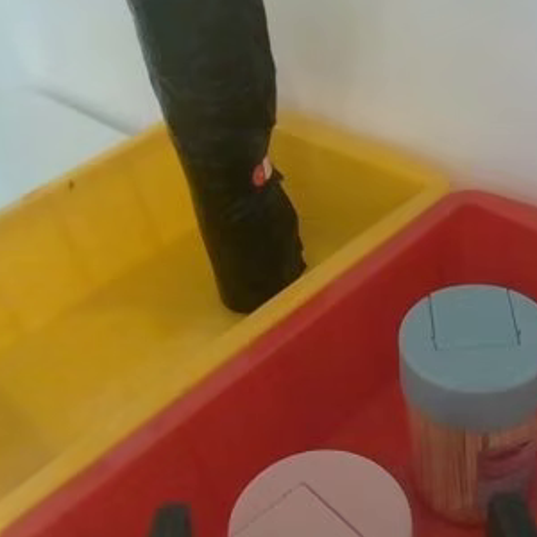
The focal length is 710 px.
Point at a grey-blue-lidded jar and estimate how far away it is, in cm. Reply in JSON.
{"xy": [475, 342], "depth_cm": 22.2}
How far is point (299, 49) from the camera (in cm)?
36.5
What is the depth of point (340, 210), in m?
0.367
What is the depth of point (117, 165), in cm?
37.8
